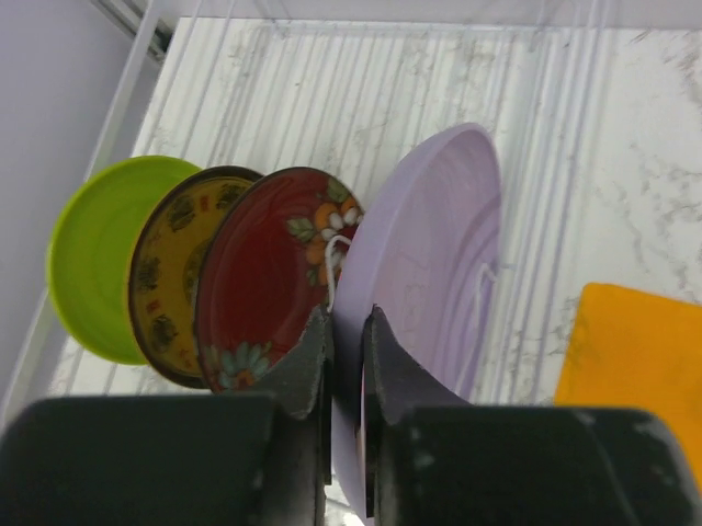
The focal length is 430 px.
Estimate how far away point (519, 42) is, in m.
0.356
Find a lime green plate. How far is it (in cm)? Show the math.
Position in the image: (103, 218)
Edges: (85, 346), (137, 158)
Apparent span = sqrt((137 - 85)**2 + (346 - 158)**2) = 195 px
Physical span ~ 12.5 cm
Distance from the camera = focal length * physical span / apparent span = 430 * 12.5 / 195 = 27.6 cm
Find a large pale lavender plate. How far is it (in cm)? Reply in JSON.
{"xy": [422, 252], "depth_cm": 17.6}
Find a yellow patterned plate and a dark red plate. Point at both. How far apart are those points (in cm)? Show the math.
Yellow patterned plate: pixel (179, 229), depth ~ 26.1 cm
Dark red plate: pixel (264, 278), depth ~ 25.3 cm
Offset in the image plane ~ 6.2 cm
Depth offset = 26.1 - 25.3 = 0.8 cm
Straight-line distance = sqrt(offset in the image plane**2 + depth offset**2) = sqrt(6.2**2 + 0.8**2) = 6.3 cm
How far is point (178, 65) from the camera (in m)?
0.451
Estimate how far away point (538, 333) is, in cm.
30.6
